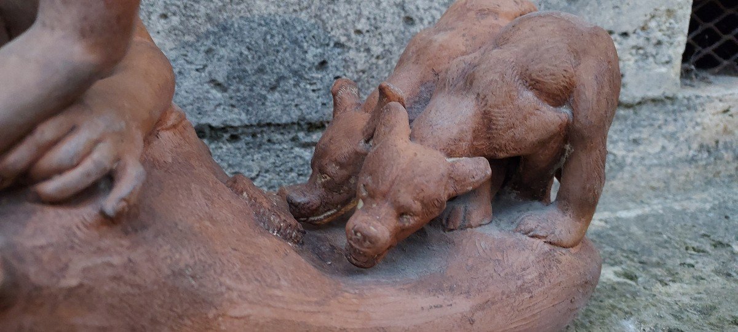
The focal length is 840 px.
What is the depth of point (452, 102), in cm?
68.2
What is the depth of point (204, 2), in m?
0.899
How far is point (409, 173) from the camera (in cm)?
61.8
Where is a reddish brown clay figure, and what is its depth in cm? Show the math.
Pixel: (497, 123)
Endpoints: (348, 236), (616, 59)
Apparent span = √((616 - 348)² + (236 - 59)²) = 321 px
True span ≈ 26.0 cm
Distance from the camera = focal length · true span / apparent span = 840 · 26.0 / 321 = 68.0 cm
